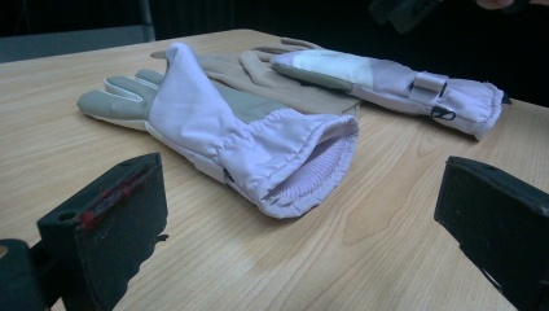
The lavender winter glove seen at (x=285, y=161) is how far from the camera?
roughly 159 mm
